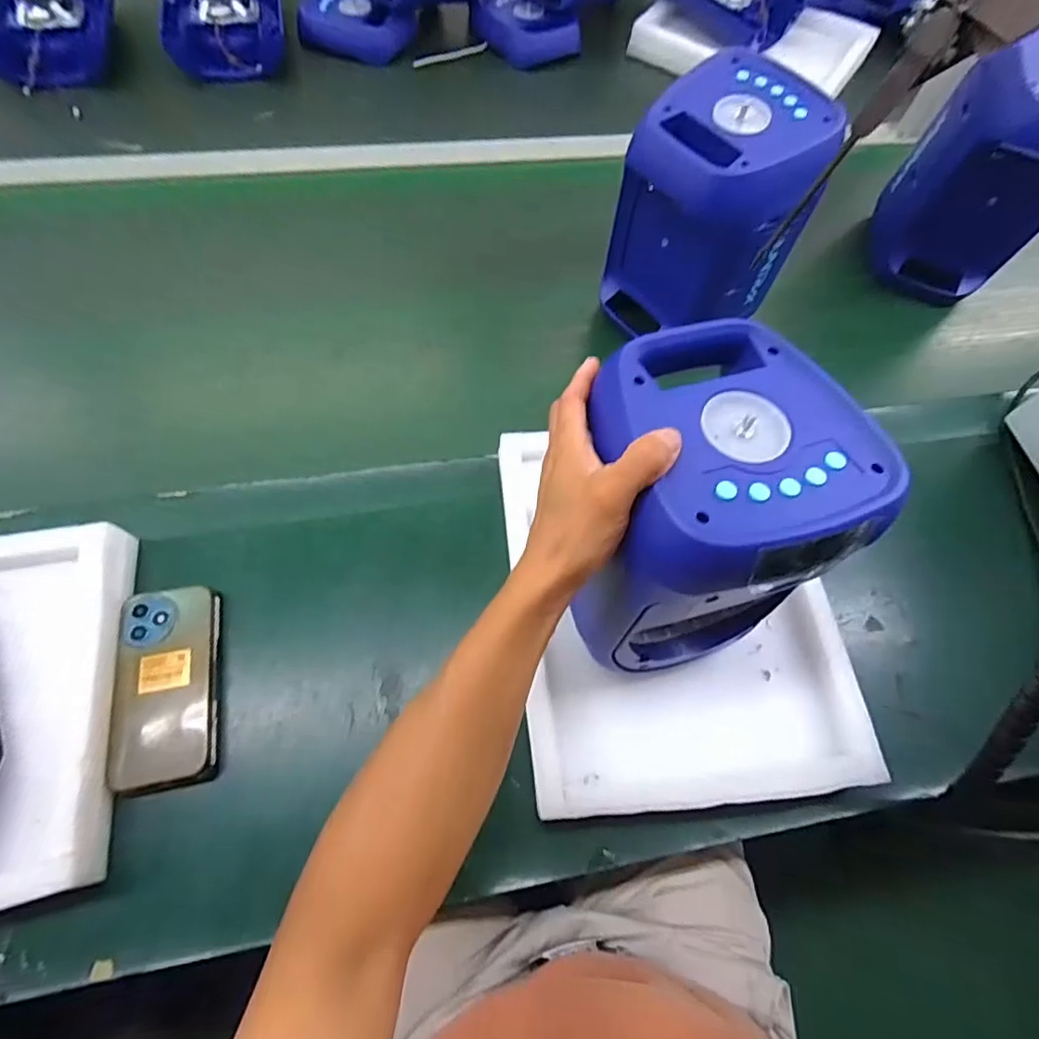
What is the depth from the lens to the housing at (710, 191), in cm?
60.3
